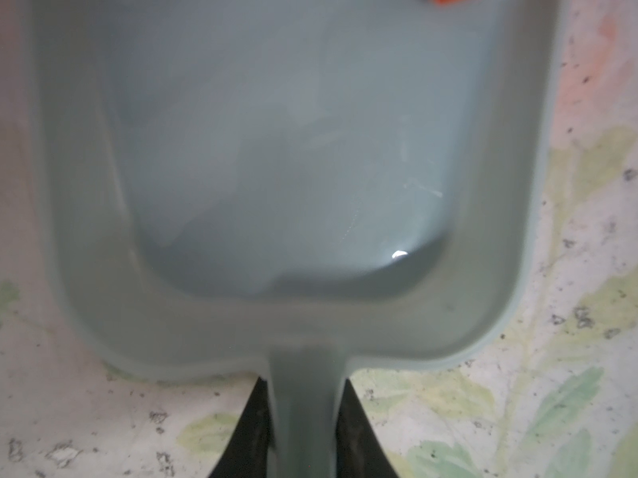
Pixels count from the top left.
* **camera depth of point 335,259:** 9.3 cm
* **point 114,82–point 594,302 distance:** 18.5 cm
* **more remote of point 594,302 and point 13,121:** point 594,302
* **point 332,22 depth value:** 7.4 cm
* **distance from camera to point 23,290:** 8.0 cm
* **lens-to-point 228,213 distance:** 8.4 cm
